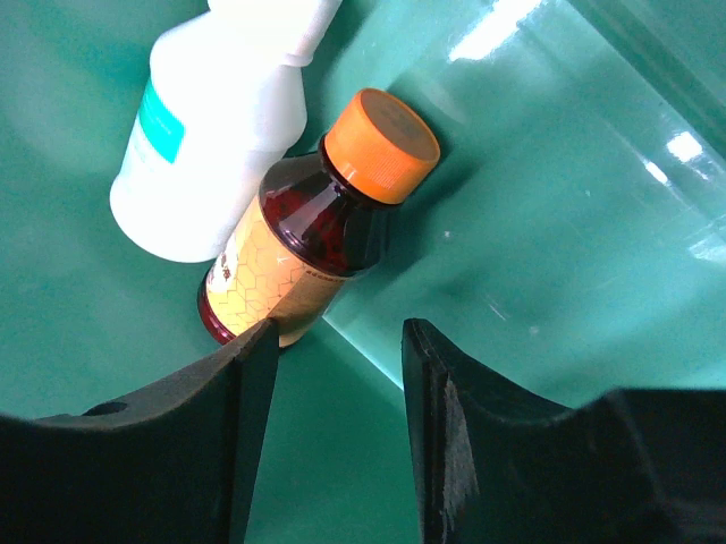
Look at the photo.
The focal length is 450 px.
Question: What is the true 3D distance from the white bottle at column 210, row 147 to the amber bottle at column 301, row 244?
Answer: 3.6 cm

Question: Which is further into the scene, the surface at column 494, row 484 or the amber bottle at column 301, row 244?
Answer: The amber bottle at column 301, row 244

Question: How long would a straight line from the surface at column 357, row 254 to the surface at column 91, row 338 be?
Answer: 8.8 cm

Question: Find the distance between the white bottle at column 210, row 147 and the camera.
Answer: 12.2 cm

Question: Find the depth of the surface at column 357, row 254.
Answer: 12.9 cm

